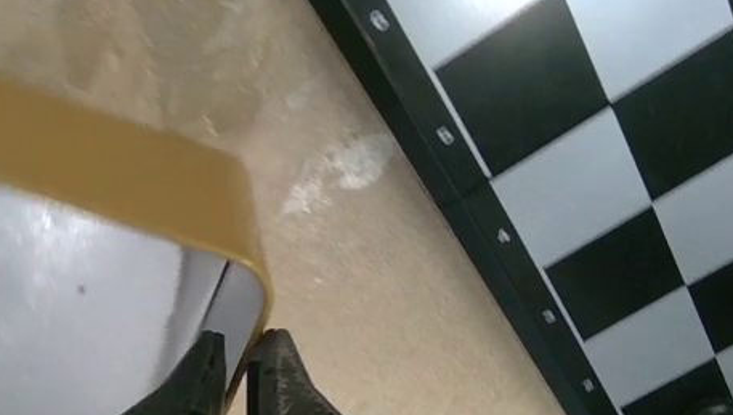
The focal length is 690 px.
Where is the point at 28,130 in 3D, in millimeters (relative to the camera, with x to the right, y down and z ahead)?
(-72, -16, 140)

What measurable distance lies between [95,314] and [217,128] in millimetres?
63

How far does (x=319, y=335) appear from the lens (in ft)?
0.651

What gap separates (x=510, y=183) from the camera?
0.174m

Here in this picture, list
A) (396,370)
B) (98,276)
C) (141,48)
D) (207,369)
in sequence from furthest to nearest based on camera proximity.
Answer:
(396,370)
(98,276)
(141,48)
(207,369)

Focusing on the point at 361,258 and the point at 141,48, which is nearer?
the point at 141,48

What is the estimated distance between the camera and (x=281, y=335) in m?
0.141

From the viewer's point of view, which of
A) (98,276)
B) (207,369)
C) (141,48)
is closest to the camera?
(207,369)

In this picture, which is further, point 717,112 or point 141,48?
point 717,112

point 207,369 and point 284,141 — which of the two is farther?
point 284,141

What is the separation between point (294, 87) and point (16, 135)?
0.064 m

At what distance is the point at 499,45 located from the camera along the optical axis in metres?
0.157

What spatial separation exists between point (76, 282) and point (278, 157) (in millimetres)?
64

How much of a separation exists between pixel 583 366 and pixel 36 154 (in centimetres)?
15.9

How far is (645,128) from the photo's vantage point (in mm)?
175

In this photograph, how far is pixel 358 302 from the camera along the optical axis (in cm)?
19.6

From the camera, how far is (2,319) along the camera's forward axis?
172 mm

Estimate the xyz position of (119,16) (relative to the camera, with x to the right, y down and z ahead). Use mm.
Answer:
(-55, -42, 149)

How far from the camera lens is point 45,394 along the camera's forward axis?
18.4 centimetres

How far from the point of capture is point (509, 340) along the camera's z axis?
0.216 metres

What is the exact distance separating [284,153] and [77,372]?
86 millimetres

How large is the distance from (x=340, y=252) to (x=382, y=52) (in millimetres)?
59

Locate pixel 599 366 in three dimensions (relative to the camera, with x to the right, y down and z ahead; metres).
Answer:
(0.067, 0.046, 0.208)
